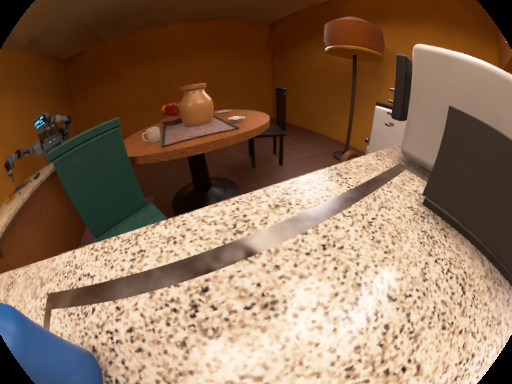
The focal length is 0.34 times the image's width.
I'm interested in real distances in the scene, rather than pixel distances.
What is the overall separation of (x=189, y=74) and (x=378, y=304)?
4.658m

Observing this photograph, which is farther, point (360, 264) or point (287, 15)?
point (287, 15)

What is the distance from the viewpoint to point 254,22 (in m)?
3.147

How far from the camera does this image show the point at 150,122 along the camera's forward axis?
11.461 ft

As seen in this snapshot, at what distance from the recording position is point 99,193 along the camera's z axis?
2.185ft

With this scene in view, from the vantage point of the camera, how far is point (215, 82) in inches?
146.83

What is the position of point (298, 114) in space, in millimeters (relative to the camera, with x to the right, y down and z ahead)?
(1033, -1884, 3925)

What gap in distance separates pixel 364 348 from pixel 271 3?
4432 mm

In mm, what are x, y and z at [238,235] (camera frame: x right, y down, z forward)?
(-24, 60, 236)

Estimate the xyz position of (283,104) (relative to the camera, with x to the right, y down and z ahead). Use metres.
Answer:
(0.316, -1.005, 1.841)

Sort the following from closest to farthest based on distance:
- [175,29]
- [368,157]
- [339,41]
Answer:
[368,157] → [339,41] → [175,29]

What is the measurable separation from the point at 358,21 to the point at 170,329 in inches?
100.69

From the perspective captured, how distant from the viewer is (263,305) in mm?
153

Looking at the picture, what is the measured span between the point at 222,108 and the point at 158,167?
2550 mm

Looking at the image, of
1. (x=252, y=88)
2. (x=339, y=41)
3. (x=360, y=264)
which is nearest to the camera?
(x=360, y=264)

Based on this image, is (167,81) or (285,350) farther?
(167,81)

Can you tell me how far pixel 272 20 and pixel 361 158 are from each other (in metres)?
5.104

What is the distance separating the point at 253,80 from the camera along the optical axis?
4112 mm

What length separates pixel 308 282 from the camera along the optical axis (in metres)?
0.171

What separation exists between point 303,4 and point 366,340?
175.62 inches

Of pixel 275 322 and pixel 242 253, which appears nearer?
pixel 275 322

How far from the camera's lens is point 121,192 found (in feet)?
2.546

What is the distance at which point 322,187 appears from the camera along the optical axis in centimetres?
32.2
